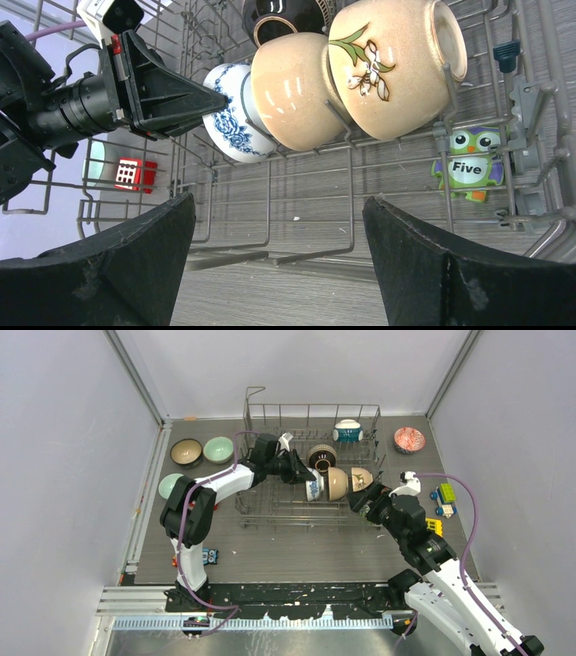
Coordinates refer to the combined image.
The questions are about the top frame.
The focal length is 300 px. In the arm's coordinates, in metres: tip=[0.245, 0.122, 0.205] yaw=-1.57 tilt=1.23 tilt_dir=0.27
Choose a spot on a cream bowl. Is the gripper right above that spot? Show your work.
Cream bowl: at (292, 89)
Going straight down, the gripper lands at: (395, 224)
Gap right in the picture ≈ -0.033 m
Gap up in the picture ≈ 0.104 m
Picture right, in the arm's axes = (cos(yaw), sin(yaw)) = (cos(-1.57), sin(-1.57)) = (0.001, -1.000)
Picture up, in the arm's axes = (-sin(yaw), cos(yaw)) = (1.000, 0.001)
Move = gap right · picture right + gap up · picture up = -0.033 · (0.001, -1.000) + 0.104 · (1.000, 0.001) = (0.104, 0.033) m
Goal = tip + move = (0.245, 0.122) + (0.104, 0.033) = (0.349, 0.155) m
Length of the move = √(0.104² + 0.033²) = 0.109 m
Lined up (within 0.02 m)? 0.109 ≥ 0.02, so no
